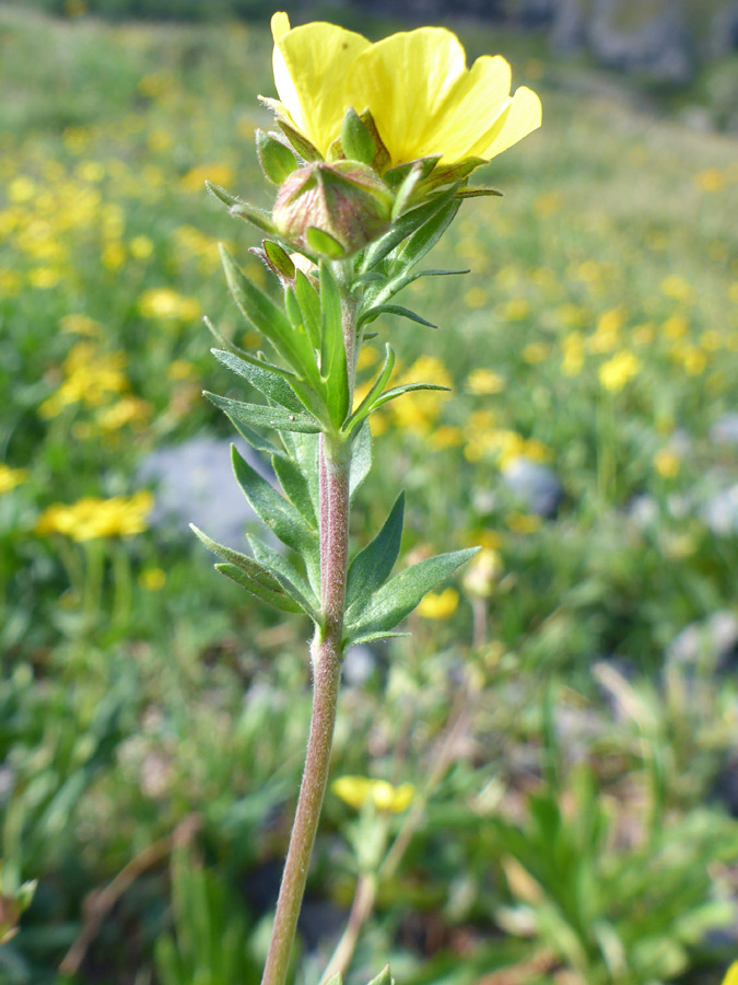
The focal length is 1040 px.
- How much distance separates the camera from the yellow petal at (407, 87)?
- 3.6 inches
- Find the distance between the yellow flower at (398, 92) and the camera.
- 3.6 inches
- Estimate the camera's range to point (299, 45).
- 3.5 inches
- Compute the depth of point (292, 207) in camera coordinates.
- 3.5 inches
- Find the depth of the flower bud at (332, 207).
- 3.4 inches
